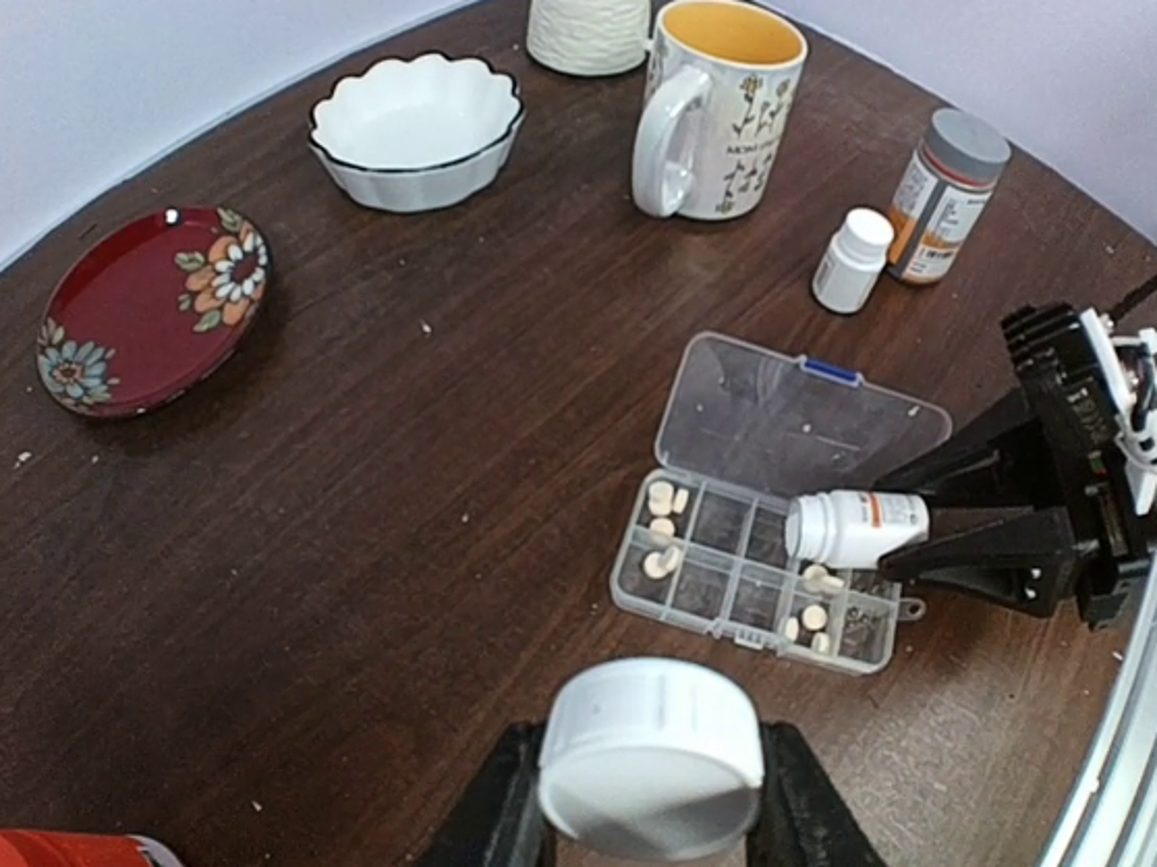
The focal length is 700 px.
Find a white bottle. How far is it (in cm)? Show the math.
Location: (857, 252)
Opposite edges: (827, 247), (879, 273)
Span in pixels = √((879 − 827)² + (273 − 247)²) = 58 px
Physical span ≈ 3.3 cm
Depth = focal length × physical span / span in pixels = 700 × 3.3 / 58 = 39.8 cm
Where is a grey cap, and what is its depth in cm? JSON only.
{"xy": [963, 142], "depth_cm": 34.8}
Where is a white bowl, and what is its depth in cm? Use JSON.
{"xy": [413, 135], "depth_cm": 43.8}
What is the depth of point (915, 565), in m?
0.256
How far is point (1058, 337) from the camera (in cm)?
18.2
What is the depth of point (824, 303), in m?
0.406
